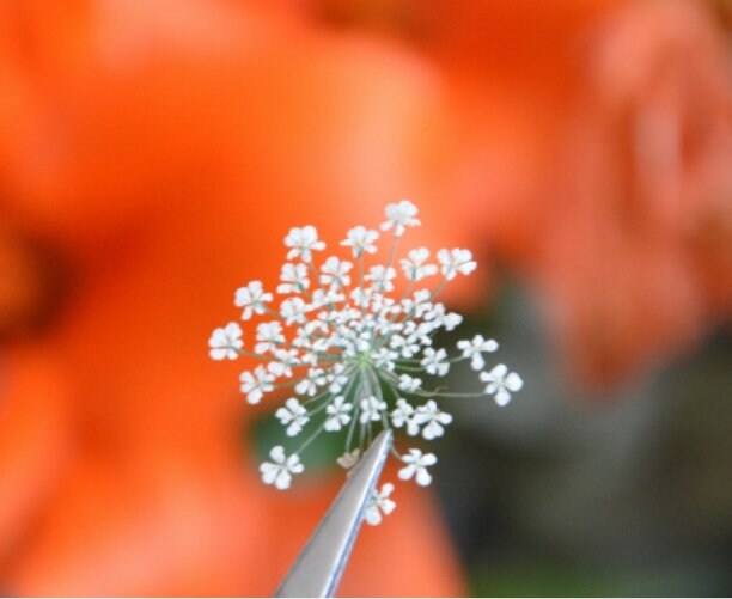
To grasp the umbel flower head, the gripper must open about 1.9 centimetres.
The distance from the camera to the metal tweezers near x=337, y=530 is 8.5 centimetres.
